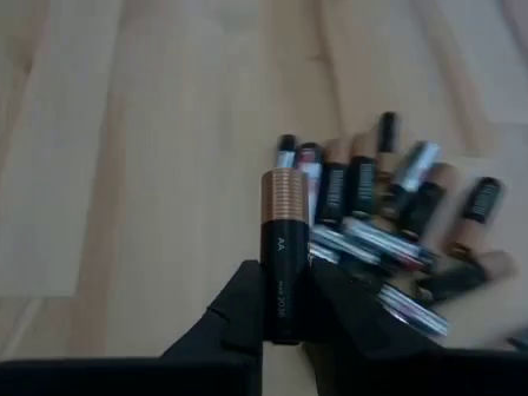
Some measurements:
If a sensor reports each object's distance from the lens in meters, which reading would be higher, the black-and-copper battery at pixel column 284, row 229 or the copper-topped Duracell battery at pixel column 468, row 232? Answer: The copper-topped Duracell battery.
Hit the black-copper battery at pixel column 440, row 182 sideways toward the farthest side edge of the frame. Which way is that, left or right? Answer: Left.
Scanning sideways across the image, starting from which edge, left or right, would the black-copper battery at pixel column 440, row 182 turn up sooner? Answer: Right.
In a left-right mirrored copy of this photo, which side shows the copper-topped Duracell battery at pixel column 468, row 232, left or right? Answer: Left.
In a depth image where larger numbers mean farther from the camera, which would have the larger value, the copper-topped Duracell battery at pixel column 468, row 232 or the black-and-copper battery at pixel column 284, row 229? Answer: The copper-topped Duracell battery.
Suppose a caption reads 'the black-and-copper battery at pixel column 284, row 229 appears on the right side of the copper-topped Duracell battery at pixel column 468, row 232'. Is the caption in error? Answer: Yes.
